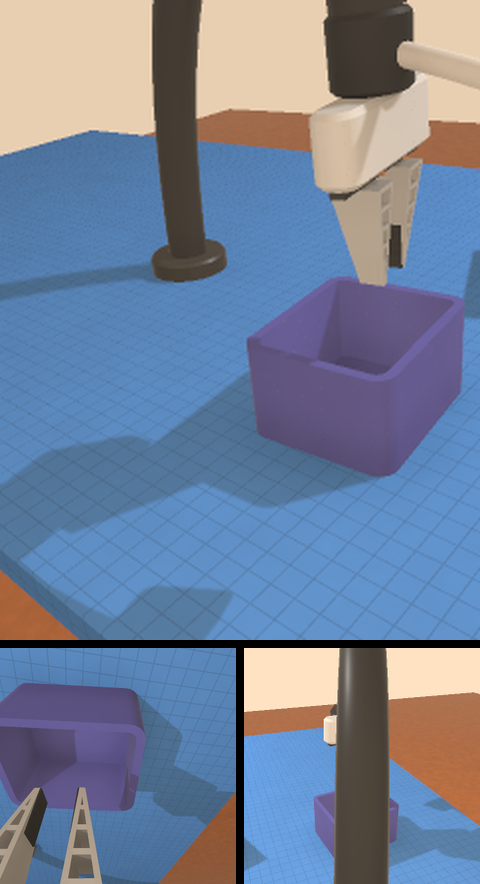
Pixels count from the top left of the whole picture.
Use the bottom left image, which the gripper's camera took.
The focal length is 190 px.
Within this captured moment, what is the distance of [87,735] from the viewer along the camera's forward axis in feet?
0.786

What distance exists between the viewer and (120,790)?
0.238 metres

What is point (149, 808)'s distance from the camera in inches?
13.88

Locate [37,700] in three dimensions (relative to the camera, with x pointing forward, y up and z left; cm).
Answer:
(16.7, 5.9, 7.3)

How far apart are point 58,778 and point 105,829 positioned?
203 millimetres

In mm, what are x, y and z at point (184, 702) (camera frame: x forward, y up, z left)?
(212, 72, -75)

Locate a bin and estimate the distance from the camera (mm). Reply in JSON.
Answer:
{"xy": [67, 749], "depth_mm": 256}

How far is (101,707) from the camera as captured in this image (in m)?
0.164

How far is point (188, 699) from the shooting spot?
0.209 m

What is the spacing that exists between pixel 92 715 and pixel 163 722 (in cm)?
11.0

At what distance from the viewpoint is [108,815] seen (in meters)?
0.369

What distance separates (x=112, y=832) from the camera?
412 mm

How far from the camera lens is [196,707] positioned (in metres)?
0.216
